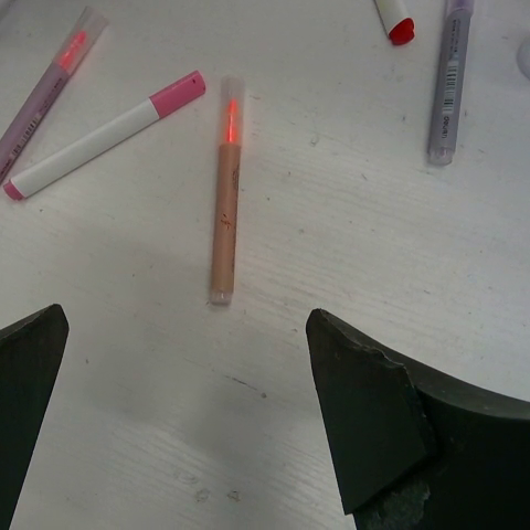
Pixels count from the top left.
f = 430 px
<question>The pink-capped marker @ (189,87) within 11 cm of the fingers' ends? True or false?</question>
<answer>false</answer>
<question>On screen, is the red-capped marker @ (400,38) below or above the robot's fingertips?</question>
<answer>above</answer>
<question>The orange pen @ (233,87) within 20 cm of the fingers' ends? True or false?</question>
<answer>true</answer>
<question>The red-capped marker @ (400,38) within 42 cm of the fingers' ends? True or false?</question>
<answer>true</answer>
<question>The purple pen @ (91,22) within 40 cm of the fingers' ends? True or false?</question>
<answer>true</answer>
